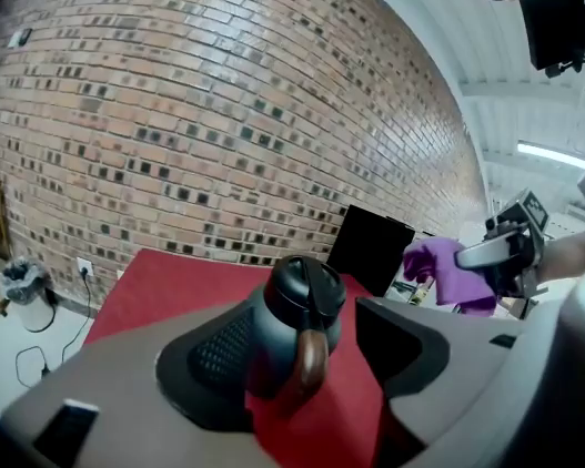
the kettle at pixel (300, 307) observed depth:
10.0 cm
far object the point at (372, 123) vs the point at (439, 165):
the point at (439, 165)
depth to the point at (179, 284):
36.5 cm
